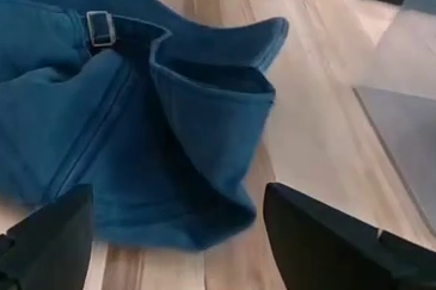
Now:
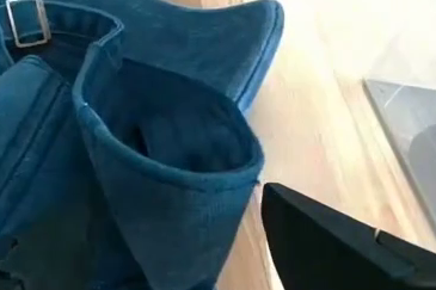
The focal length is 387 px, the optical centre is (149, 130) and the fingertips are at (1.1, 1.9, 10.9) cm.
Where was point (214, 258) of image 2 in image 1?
[246, 151]
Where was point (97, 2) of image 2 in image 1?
[147, 19]
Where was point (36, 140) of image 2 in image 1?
[119, 97]
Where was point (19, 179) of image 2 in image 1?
[109, 120]
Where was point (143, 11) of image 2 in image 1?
[179, 27]
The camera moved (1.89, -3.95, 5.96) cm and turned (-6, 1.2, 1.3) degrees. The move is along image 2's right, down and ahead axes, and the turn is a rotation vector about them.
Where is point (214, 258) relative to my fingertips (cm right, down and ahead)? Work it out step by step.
In image 1: (246, 151)
Lens distortion: small
With the camera's turn undone = (246, 151) rotated by (6, -1.2, -1.3) degrees = (237, 108)
Parallax in y = 108 - 258 = -150 px
Pixels from centre = 108 - 130 = -22 px
Depth = (focal length × move down - pixels from centre × move ahead) / parallax = (387 × (-3.95) - (-22) × 5.96) / (-150) = (-1528.65 - (-131.12)) / (-150) = -1397.53 / (-150) = 9.3 cm
Right of the camera = (x - centre x) × depth / focal length = (214 - 149) × 9.3 / 387 = 1.6 cm
Down from the camera = (y - centre y) × depth / focal length = (258 - 130) × 9.3 / 387 = 3.1 cm
Offset = (right, down, depth) - fingertips = (1.6, 3.1, 9.3) - (1.1, 1.9, 10.9) = (0.5, 1.2, -1.6) cm
Is that point where the fingertips would close? yes
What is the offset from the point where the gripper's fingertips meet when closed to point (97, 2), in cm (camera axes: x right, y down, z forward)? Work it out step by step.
In image 1: (147, 19)
Lens distortion: small
With the camera's turn undone = (147, 19) rotated by (6, -1.2, -1.3) degrees = (136, -26)
Parallax in x = 136 - 97 = 39 px
Pixels from centre = 136 - 149 = -13 px
Depth = (focal length × move right - pixels from centre × move ahead) / parallax = (387 × 1.89 - (-13) × 5.96) / 39 = (731.43 - (-77.48)) / 39 = 808.91 / 39 = 20.7 cm
Right of the camera = (x - centre x) × depth / focal length = (97 - 149) × 20.7 / 387 = -2.8 cm
Down from the camera = (y - centre y) × depth / focal length = (2 - 130) × 20.7 / 387 = -6.8 cm
Offset = (right, down, depth) - fingertips = (-2.8, -6.8, 20.7) - (1.1, 1.9, 10.9) = (-3.9, -8.7, 9.8) cm
Is that point where the fingertips would close? no
